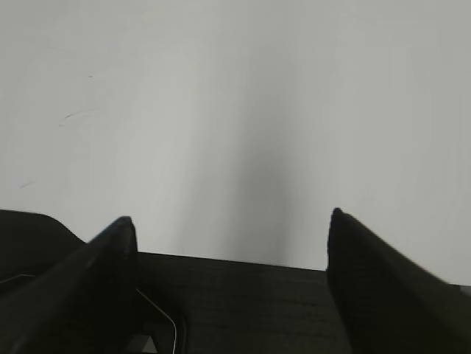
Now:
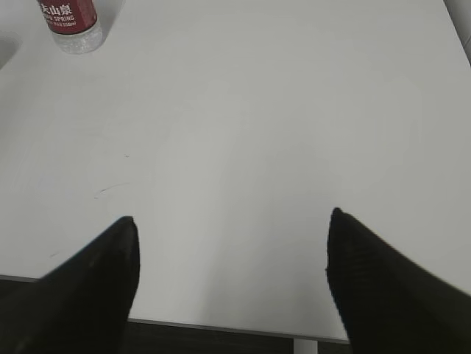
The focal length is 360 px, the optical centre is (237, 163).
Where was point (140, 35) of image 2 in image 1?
out of view
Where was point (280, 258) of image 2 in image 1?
[253, 206]
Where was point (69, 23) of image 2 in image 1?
out of view
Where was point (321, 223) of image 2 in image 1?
[297, 172]
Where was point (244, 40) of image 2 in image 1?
out of view
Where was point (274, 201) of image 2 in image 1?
[252, 146]
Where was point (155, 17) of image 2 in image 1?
out of view
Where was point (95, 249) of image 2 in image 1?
on the gripper
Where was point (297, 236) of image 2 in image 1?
[272, 184]
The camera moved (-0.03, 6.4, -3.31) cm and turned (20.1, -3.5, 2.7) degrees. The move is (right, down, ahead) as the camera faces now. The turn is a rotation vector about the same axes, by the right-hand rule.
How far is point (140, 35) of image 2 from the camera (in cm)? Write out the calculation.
In image 1: out of view, so can't triangulate
Estimated depth ≈ 51.2 cm
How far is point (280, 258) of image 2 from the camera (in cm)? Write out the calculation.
In image 1: (253, 206)
Lens distortion: small
With the camera's turn undone = (253, 206) rotated by (-20.1, 3.5, -2.7) degrees = (284, 345)
Disparity in y = 345 - 258 = 87 px
Pixels from centre = 345 - 163 = 182 px
Depth = (focal length · move down - pixels from centre · move ahead) / disparity = (360 · 6.4 - 182 · (-3.31)) / 87 = (2304 - (-602.42)) / 87 = 2906.42 / 87 = 33.4 cm
